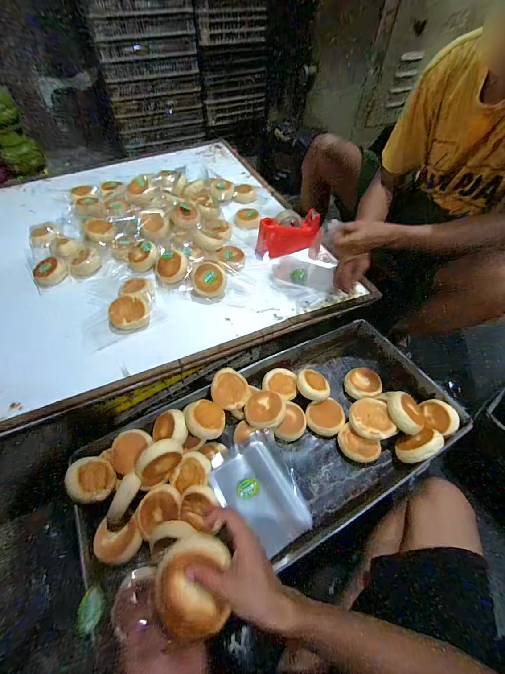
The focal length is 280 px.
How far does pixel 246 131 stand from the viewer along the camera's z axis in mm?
2116

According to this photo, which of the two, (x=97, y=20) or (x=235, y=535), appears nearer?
(x=235, y=535)

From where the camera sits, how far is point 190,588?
1.007ft

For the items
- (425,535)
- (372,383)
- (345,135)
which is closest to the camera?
(425,535)

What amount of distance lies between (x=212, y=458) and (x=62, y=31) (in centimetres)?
269.6

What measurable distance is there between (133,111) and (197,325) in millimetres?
2250

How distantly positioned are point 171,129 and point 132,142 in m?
0.327

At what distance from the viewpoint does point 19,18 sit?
1667mm

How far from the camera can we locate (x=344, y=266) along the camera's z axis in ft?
2.334

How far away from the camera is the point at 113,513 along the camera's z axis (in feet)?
1.654

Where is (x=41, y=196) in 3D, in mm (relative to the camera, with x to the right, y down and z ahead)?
(-872, -574, 1140)

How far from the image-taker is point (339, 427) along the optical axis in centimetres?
65.0

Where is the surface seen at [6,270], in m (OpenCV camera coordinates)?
(-0.879, -0.230, 0.967)

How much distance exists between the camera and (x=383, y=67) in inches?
55.44

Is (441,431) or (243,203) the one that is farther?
(243,203)

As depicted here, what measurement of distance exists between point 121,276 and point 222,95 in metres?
1.887

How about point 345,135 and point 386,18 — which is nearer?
point 386,18

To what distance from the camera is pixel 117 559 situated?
496mm

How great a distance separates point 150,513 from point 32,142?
2.568m

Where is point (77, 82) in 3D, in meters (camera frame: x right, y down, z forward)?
(-1.198, -1.722, 1.929)

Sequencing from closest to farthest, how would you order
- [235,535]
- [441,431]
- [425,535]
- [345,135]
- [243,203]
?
1. [235,535]
2. [425,535]
3. [441,431]
4. [243,203]
5. [345,135]

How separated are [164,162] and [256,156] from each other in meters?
1.064

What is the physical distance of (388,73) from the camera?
142.1 centimetres
